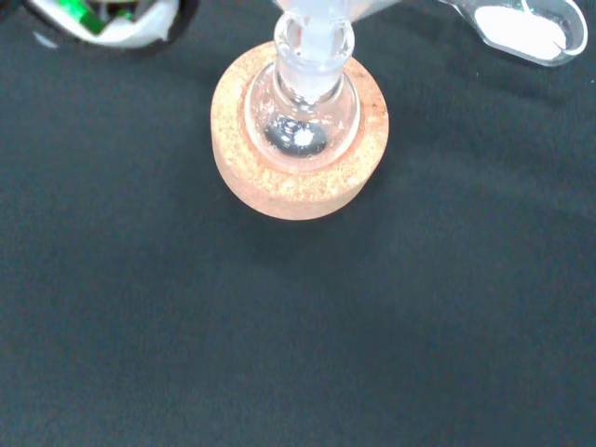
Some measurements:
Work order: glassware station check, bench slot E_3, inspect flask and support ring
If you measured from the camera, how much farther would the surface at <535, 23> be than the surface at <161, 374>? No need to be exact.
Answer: 6 centimetres.
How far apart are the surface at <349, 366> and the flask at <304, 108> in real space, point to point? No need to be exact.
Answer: 11 centimetres.
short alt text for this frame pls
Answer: Glass flask on a cork ring over a dark surface
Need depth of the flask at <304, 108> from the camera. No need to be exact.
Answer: 23 centimetres.
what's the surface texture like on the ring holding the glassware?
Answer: speckled, grainy cork
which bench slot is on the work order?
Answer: E_3
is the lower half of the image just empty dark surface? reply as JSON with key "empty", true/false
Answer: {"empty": true}
